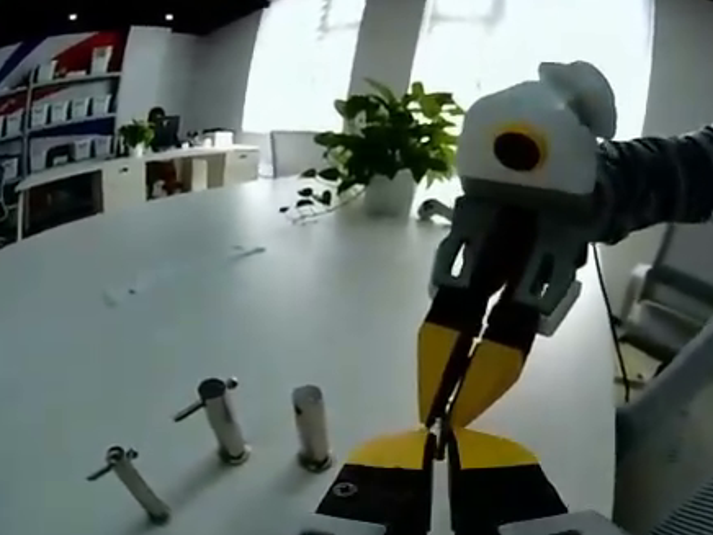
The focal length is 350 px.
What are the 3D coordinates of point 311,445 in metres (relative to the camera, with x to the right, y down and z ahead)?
(-0.035, 0.117, 0.210)

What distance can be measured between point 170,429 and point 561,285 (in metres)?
0.296

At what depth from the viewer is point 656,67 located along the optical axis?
1417 mm

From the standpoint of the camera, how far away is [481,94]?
2.322m

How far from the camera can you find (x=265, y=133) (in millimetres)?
3959

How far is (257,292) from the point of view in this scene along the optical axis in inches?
18.19

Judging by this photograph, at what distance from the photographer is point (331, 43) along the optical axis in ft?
10.224

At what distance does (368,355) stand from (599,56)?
268.8 cm

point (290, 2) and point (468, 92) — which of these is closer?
point (468, 92)

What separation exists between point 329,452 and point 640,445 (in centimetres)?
27.2

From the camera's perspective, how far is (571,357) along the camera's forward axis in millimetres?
350

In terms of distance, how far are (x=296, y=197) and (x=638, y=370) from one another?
5.759 ft

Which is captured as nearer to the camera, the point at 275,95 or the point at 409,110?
the point at 409,110

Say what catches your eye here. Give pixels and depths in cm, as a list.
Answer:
- pins (223, 421): 19.8 cm

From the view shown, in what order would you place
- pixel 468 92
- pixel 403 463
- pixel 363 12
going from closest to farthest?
pixel 403 463
pixel 468 92
pixel 363 12

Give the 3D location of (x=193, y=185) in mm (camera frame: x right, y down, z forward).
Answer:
(-1747, -844, 3305)

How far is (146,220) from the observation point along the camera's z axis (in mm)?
753

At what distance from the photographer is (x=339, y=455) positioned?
0.231 m
